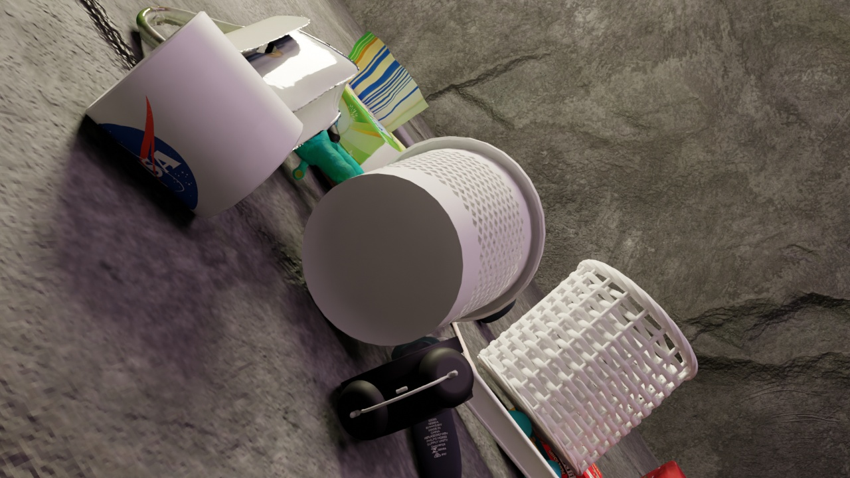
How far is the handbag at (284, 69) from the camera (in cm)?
50.3
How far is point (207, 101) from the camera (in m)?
0.35
